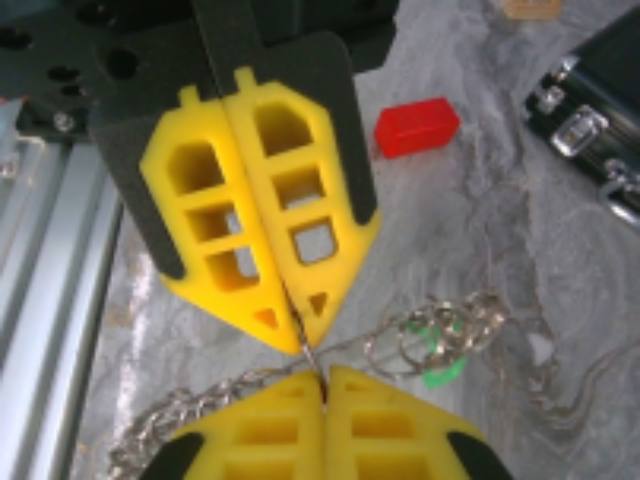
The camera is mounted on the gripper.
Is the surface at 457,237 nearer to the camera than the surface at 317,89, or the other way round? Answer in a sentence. Of the surface at 317,89 and the surface at 457,237, the camera is closer to the surface at 317,89.
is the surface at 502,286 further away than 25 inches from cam no
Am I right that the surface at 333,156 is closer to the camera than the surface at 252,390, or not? yes
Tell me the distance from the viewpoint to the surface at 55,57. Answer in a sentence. The surface at 55,57 has a depth from the camera of 3.1 inches.
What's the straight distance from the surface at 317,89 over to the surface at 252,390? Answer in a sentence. Between the surface at 317,89 and the surface at 252,390, the distance is 7.8 inches.
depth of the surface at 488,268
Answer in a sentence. From the viewpoint of this photo, the surface at 488,268 is 11.4 inches away.
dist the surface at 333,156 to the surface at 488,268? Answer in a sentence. A string stretched from the surface at 333,156 to the surface at 488,268 would measure 9.7 inches.
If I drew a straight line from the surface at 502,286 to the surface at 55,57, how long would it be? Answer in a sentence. The actual distance between the surface at 502,286 and the surface at 55,57 is close to 11.3 inches.
